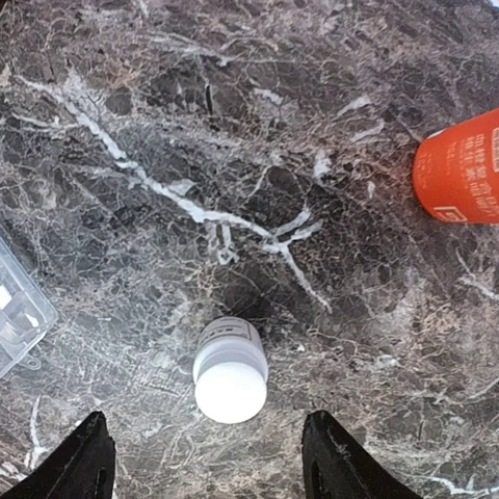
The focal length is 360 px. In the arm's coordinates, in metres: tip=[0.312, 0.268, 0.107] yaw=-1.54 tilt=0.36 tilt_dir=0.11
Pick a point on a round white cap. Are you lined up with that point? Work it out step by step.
Round white cap: at (230, 392)
Spot straight below the gripper: (211, 377)
Error right in the picture ≈ 0.008 m
Error up in the picture ≈ -0.006 m
Picture right, in the arm's axes = (cos(yaw), sin(yaw)) = (cos(-1.54), sin(-1.54)) = (0.031, -1.000)
Picture up, in the arm's axes = (-sin(yaw), cos(yaw)) = (1.000, 0.031)
Move = error right · picture right + error up · picture up = 0.008 · (0.031, -1.000) + (-0.006) · (1.000, 0.031) = (-0.006, -0.008) m
Goal = tip + move = (0.312, 0.268) + (-0.006, -0.008) = (0.306, 0.260) m
Length of the move = √((-0.006)² + (-0.008)²) = 0.010 m
Lined up (within 0.02 m)? 0.010 < 0.02, so yes
